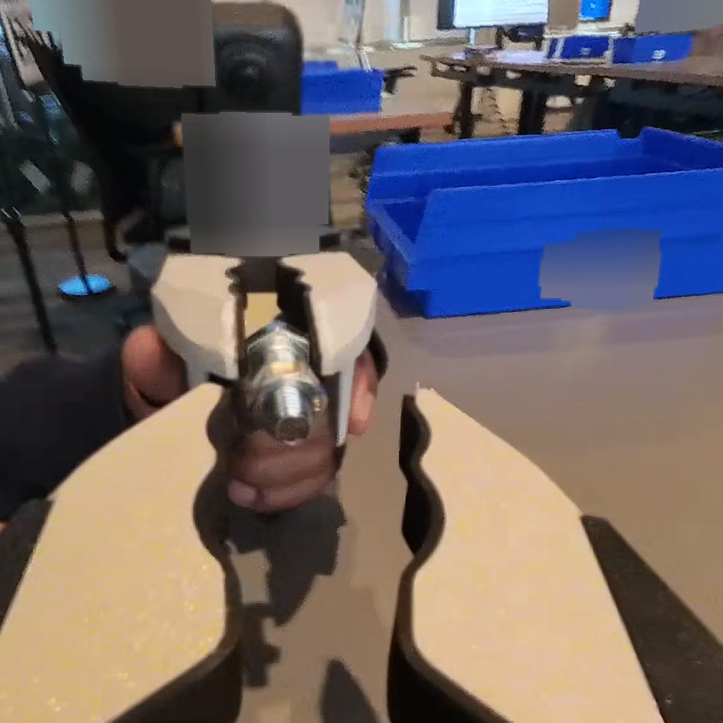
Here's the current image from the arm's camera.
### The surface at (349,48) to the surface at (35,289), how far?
Roughly 1.29m in a straight line.

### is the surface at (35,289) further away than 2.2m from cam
No.

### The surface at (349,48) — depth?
2.21m or so.

